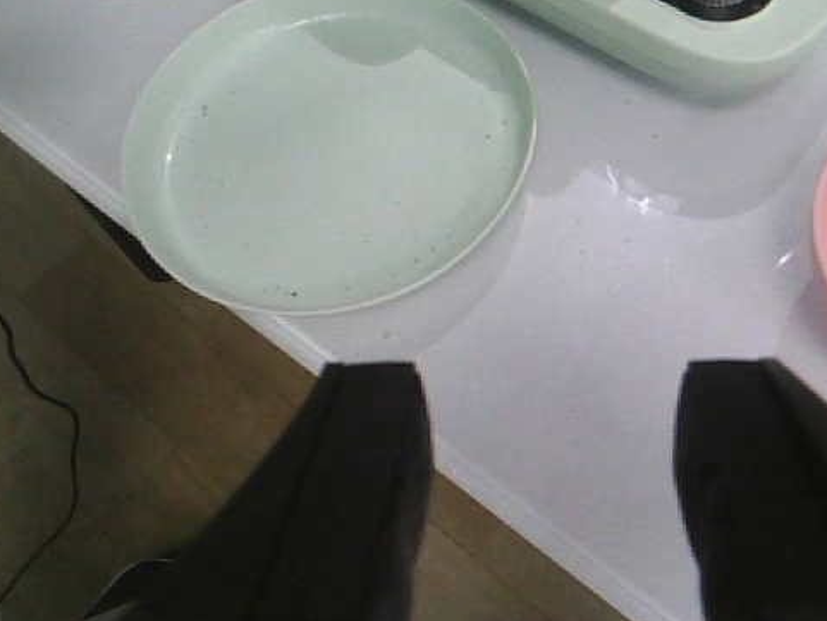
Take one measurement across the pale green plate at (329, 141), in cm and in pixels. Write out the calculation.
Actual span: about 18.4 cm
Edge pixels: (124, 144), (532, 144)
Span in the image = 532 - 124 = 408 px
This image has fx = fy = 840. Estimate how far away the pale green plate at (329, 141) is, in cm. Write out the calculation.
Depth = focal length * actual span / span in the image = 840 * 18.4 / 408 = 37.9 cm
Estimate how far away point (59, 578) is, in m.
1.055
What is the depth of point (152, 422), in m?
1.154
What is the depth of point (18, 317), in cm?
123.4
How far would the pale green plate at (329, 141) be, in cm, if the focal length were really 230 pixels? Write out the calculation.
Depth = focal length * actual span / span in the image = 230 * 18.4 / 408 = 10.4 cm
